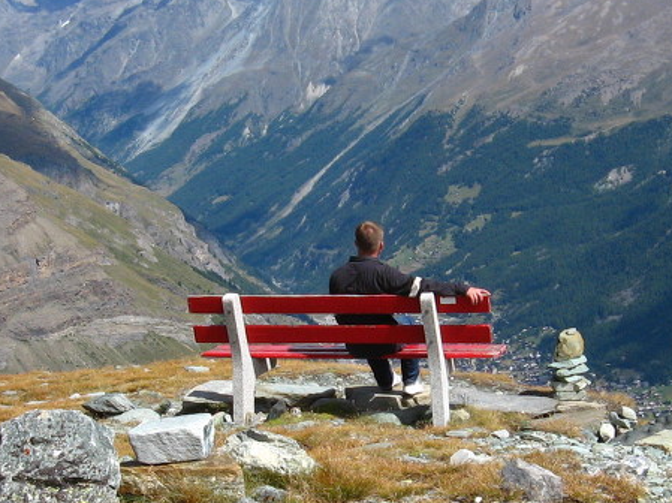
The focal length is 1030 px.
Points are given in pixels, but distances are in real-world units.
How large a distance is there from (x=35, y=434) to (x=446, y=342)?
338 inches

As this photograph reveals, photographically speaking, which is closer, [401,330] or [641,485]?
[641,485]

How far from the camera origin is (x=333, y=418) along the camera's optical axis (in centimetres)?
1841

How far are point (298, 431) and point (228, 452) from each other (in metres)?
4.13

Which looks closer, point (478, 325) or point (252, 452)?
point (252, 452)

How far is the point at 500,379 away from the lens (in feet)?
92.7

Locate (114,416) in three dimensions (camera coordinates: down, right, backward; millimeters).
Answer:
(3262, -4313, -20148)

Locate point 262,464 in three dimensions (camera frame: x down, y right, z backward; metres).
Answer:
(2.61, -0.89, -12.48)

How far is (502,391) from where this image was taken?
26.2 m

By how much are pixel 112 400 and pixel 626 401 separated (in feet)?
38.3

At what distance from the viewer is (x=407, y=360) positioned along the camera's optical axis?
19405 mm

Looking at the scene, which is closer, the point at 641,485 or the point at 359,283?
the point at 641,485

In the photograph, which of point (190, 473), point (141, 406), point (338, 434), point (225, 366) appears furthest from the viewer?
point (225, 366)

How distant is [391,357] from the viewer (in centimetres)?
1917

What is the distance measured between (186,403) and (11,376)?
14.3m

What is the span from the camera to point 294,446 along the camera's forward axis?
13.4 metres

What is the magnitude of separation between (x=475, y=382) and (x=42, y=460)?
686 inches

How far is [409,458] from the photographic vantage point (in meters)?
14.1

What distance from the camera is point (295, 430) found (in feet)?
55.2

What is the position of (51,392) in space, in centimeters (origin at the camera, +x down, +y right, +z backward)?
(368, -729, -2659)

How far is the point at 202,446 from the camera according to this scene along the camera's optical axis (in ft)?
40.7

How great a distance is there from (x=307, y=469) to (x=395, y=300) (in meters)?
5.87

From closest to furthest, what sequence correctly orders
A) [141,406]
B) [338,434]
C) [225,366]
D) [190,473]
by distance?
[190,473]
[338,434]
[141,406]
[225,366]
